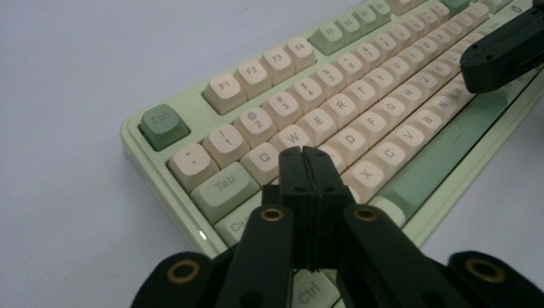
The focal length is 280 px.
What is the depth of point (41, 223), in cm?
14.0
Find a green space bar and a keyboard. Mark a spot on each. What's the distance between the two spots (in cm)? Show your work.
Green space bar: at (416, 181), depth ≈ 13.7 cm
Keyboard: at (354, 91), depth ≈ 16.4 cm
Difference in the image plane ≈ 5.5 cm
Depth difference = 16.4 - 13.7 = 2.7 cm
Distance = √(difference in the image plane² + depth difference²) = √(5.5² + 2.7²) = 6.1 cm
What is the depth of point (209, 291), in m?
0.056
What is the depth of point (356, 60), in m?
0.175
